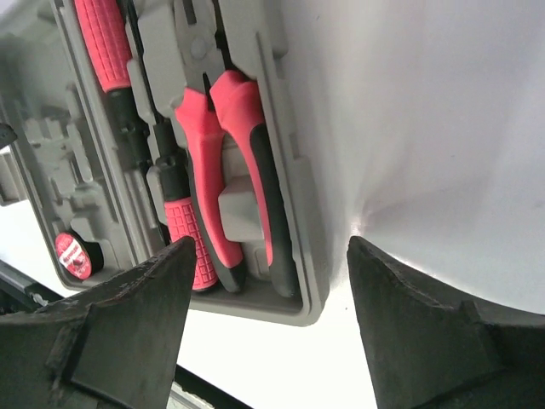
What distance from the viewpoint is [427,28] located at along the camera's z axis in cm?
11.8

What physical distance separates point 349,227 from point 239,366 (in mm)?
140

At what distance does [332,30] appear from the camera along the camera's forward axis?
135mm

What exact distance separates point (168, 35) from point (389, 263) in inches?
5.42

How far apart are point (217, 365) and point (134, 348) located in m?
0.181

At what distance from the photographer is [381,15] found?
124 mm

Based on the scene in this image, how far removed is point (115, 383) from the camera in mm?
73

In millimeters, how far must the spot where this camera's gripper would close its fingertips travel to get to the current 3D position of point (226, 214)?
29

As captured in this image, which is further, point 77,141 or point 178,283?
point 77,141

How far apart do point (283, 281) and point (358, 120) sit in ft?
0.260

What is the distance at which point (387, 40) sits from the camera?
0.412 feet

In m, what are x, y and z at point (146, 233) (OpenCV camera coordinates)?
(-0.079, 0.018, 0.203)

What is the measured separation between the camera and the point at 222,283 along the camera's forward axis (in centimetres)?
17.9

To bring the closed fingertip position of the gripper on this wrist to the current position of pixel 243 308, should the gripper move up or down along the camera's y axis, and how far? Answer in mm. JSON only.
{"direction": "down", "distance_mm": 38}

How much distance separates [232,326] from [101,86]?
0.167m

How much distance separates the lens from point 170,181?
7.04 inches

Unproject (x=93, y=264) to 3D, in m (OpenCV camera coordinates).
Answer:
(-0.145, 0.048, 0.264)

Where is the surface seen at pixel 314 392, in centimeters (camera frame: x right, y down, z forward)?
(2.4, 11.4, 20.0)

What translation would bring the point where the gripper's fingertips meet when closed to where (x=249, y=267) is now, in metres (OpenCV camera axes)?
(-0.012, 0.017, 0.031)

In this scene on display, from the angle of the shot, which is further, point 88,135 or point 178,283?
point 88,135

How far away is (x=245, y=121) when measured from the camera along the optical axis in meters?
0.141

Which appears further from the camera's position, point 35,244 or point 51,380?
point 35,244

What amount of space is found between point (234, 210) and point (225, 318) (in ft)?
0.320

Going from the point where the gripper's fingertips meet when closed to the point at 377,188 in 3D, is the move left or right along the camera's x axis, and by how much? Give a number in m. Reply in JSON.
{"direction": "right", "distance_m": 0.046}

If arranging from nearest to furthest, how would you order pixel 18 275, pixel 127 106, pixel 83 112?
pixel 127 106, pixel 83 112, pixel 18 275

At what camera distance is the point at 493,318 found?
6.3 centimetres

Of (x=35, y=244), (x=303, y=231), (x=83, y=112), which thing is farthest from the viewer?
(x=35, y=244)
